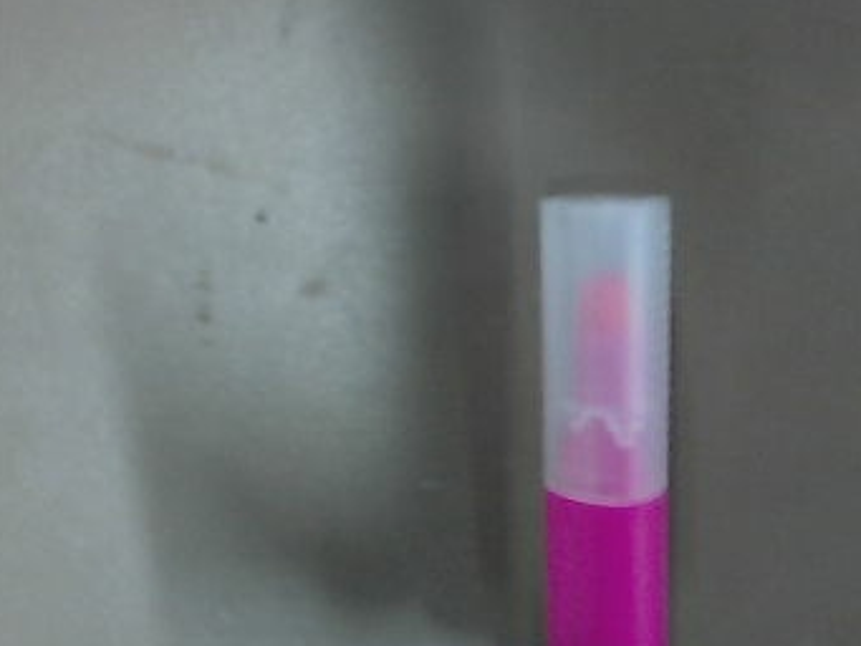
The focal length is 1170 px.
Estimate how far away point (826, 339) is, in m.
0.16
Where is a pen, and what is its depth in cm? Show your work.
Location: (604, 246)
Edges: (549, 556), (665, 556)
Size in pixels = 665 − 549 = 116 px
True size ≈ 1.4 cm
Distance = focal length × true size ÷ size in pixels = 1170 × 1.4 ÷ 116 = 14.1 cm
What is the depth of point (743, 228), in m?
0.16
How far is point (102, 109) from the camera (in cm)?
15.4
